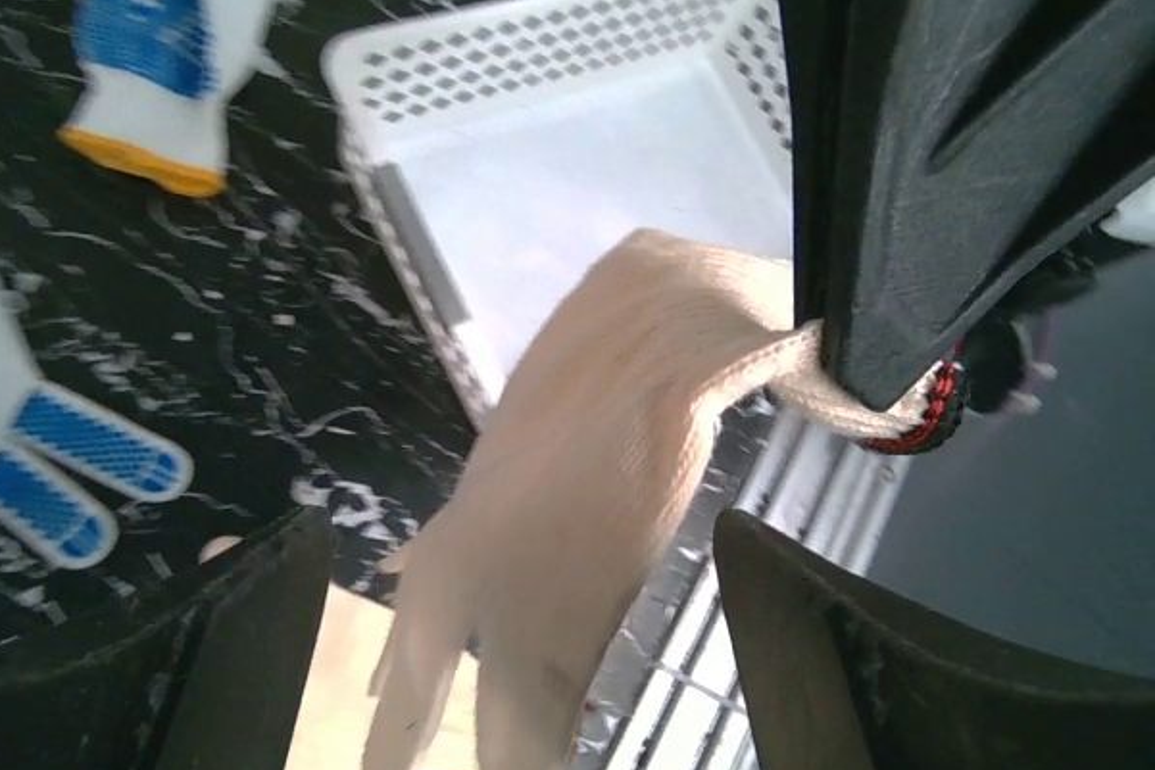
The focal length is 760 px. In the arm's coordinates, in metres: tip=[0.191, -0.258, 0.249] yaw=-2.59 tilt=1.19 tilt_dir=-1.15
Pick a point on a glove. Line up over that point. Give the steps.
Glove: at (166, 35)
Spot straight below the gripper: (521, 525)
Gap right in the image ≈ -0.134 m
Gap up in the image ≈ 0.292 m
Image right, in the arm's axes = (cos(yaw), sin(yaw)) = (cos(-2.59), sin(-2.59)) = (-0.852, -0.524)
Image up, in the arm's axes = (-sin(yaw), cos(yaw)) = (0.524, -0.852)
Move = gap right · image right + gap up · image up = -0.134 · (-0.852, -0.524) + 0.292 · (0.524, -0.852) = (0.267, -0.179) m
Target = tip + move = (0.191, -0.258) + (0.267, -0.179) = (0.458, -0.437) m
Distance to move = √(0.267² + (-0.179)²) = 0.321 m
Lined up before the move (within 0.02 m)? 0.321 ≥ 0.02, so no
